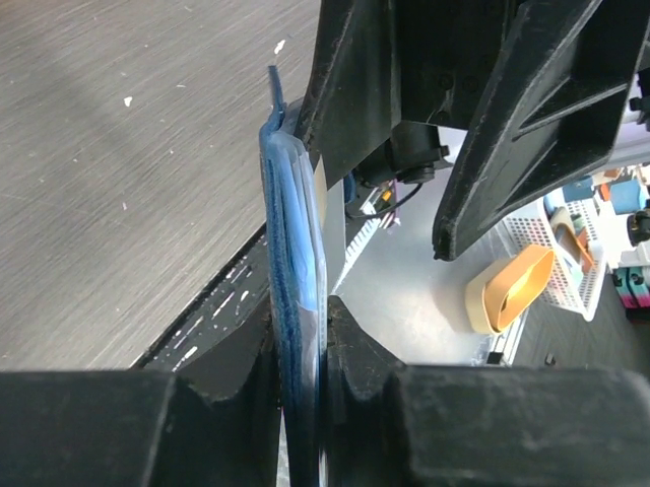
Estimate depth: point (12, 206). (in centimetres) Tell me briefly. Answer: Roughly 34.6 centimetres.
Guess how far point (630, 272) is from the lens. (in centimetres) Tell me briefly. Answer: Somewhere near 416.0 centimetres.
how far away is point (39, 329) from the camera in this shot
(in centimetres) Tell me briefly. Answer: 34.9 centimetres.
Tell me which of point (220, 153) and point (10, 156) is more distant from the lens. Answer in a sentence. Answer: My answer is point (220, 153).
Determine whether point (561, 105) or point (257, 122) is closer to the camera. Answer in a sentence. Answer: It's point (561, 105).
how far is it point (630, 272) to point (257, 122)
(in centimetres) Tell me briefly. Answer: Roughly 467.6 centimetres in a straight line.
